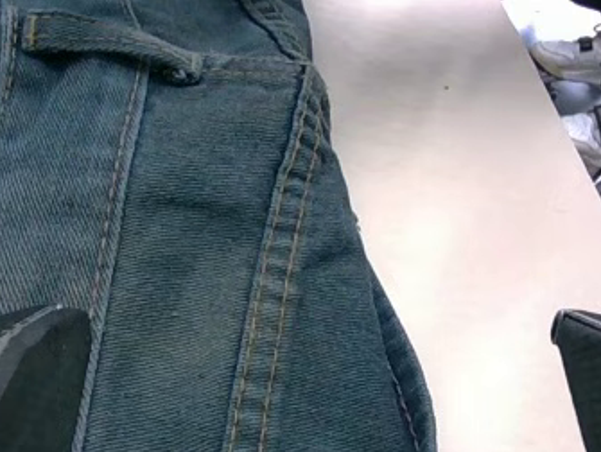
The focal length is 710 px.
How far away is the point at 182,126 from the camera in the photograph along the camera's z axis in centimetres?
19.1

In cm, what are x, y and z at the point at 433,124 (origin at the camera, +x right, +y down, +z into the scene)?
(4.6, -3.5, 25.3)

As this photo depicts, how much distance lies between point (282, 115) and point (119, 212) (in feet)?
0.194

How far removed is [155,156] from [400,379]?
8.2 cm

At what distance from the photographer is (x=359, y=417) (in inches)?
6.23

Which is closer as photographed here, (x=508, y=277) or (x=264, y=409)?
(x=264, y=409)

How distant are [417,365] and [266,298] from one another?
39 mm

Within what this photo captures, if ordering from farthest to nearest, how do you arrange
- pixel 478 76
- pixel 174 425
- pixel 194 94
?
pixel 478 76, pixel 194 94, pixel 174 425

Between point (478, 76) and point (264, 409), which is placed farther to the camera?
point (478, 76)

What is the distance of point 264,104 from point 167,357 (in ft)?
0.271

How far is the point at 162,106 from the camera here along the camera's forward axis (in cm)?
19.3

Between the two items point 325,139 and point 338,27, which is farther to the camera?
point 338,27

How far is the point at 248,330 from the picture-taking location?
161 mm

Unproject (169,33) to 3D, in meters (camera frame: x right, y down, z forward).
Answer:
(-0.041, -0.059, 0.224)

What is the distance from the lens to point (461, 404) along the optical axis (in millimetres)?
181

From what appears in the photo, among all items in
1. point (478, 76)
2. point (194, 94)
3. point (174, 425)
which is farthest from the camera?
point (478, 76)

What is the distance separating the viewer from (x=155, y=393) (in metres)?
0.148

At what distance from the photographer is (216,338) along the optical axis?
159mm

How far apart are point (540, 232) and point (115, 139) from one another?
0.134m

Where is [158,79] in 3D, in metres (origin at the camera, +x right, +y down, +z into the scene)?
(-0.039, -0.040, 0.199)

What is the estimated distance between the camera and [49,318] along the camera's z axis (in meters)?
0.085

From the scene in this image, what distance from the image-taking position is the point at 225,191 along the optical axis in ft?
0.601
